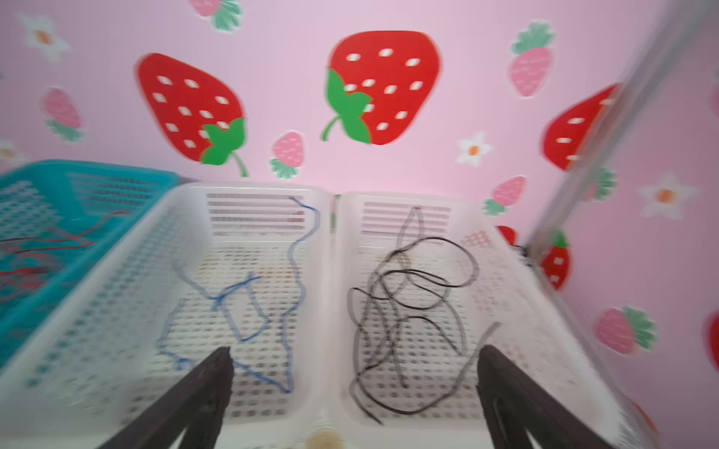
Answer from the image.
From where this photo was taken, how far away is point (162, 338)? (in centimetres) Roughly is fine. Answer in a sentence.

The picture puts point (162, 338) at a depth of 33 centimeters.

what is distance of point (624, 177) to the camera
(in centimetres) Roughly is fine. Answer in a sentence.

The distance from the camera to point (624, 177) is 40 centimeters.

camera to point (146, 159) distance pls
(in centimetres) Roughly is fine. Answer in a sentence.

Seen from the camera, point (146, 159) lies at a depth of 50 centimeters.

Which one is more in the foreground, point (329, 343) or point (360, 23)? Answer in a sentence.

Comparing point (329, 343) and point (360, 23), the smaller distance from the camera belongs to point (329, 343).

